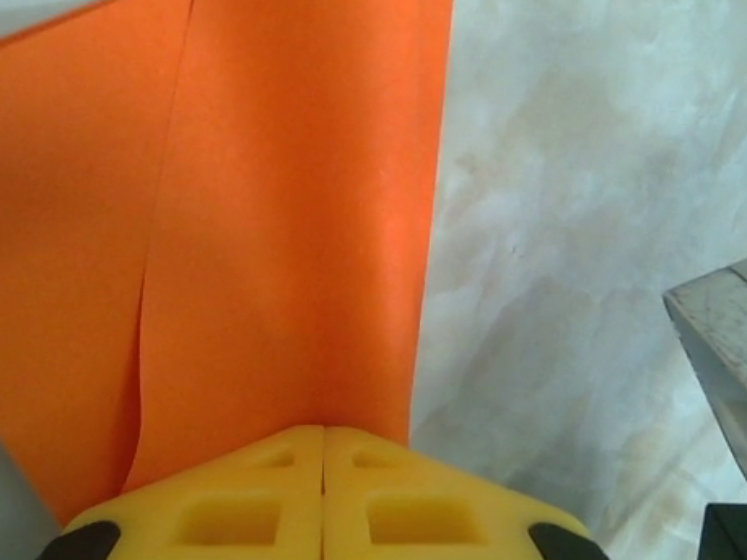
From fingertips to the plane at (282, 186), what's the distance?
Around 4.2 cm
